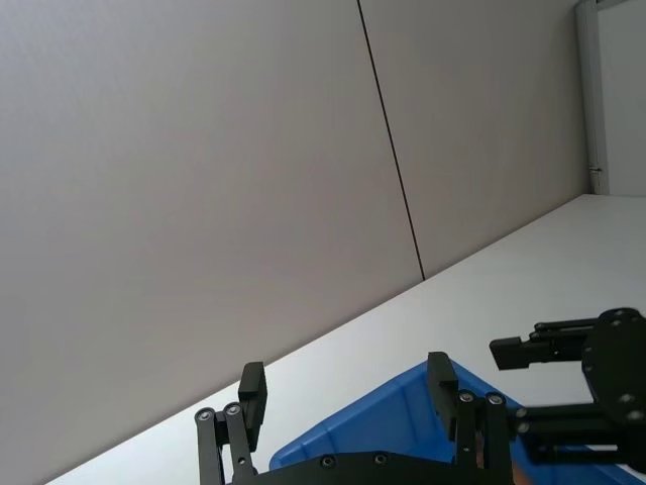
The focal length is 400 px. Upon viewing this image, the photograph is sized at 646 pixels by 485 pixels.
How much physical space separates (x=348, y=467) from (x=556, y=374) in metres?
0.353

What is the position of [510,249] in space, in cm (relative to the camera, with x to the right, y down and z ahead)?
(31.2, 2.2, 66.7)

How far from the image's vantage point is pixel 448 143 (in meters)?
0.627

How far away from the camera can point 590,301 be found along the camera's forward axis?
18.75 inches

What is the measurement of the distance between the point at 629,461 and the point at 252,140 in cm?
44.7

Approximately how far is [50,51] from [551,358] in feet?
1.641

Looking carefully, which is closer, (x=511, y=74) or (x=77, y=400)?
(x=77, y=400)

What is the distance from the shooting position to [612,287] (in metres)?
0.490

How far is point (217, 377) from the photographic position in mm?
505

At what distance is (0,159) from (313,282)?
14.60 inches

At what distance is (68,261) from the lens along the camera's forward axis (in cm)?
41.2

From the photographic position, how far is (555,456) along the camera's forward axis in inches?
6.10

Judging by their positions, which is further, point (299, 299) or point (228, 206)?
point (299, 299)

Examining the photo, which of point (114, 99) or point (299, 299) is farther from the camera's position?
point (299, 299)

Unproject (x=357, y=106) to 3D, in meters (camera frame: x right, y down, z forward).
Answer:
(0.046, -0.179, 0.550)

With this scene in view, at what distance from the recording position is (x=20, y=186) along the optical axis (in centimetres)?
38.9

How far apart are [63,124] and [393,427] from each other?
0.427 metres

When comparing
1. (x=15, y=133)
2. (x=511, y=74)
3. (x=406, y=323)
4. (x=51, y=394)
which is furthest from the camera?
(x=511, y=74)

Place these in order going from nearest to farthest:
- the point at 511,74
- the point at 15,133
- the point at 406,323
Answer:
1. the point at 15,133
2. the point at 406,323
3. the point at 511,74

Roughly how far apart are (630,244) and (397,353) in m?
0.389

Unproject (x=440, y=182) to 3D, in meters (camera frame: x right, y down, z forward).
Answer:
(0.184, -0.086, 0.632)

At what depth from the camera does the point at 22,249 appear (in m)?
0.394

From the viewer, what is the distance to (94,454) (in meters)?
0.448
